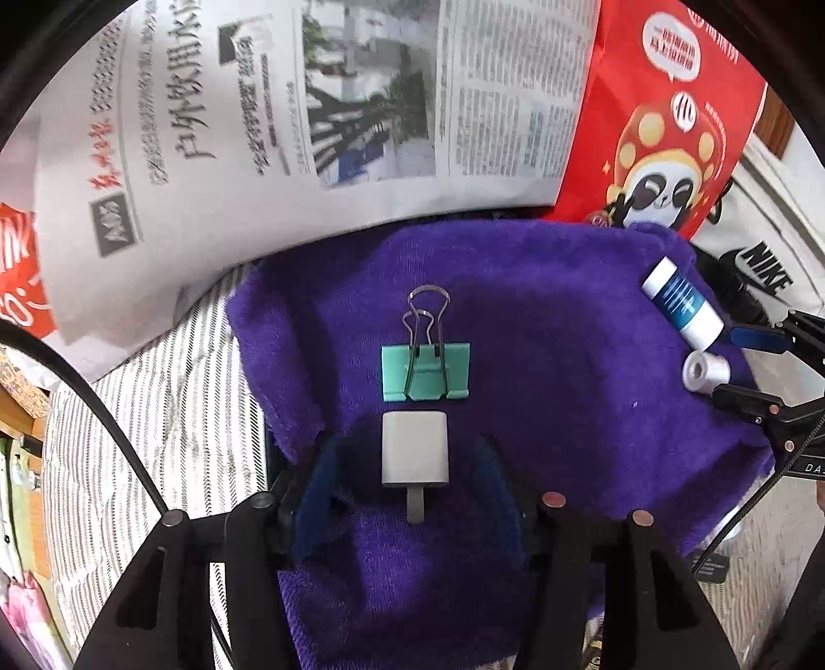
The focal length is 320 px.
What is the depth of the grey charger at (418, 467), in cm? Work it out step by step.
Physical span ≈ 2.5 cm
Edges: (381, 467), (448, 467)
Span in the image = 448 − 381 = 67 px
Distance from the camera = focal length × physical span / span in the image = 320 × 2.5 / 67 = 11.9 cm
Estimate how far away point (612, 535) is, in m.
0.063
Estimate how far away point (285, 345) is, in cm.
13.0
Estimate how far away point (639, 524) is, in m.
0.060
